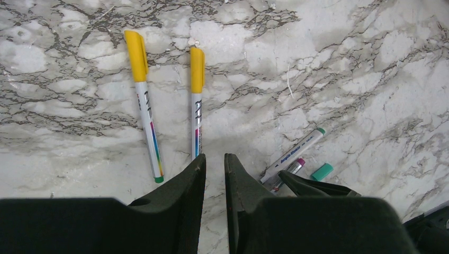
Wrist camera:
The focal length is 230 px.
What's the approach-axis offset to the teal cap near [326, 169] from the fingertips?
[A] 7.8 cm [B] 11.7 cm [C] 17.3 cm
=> A
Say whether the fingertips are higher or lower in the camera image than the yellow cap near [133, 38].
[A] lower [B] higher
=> A
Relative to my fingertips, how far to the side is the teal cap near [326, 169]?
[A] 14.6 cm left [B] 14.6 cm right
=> B
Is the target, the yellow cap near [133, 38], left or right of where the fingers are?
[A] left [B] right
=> A
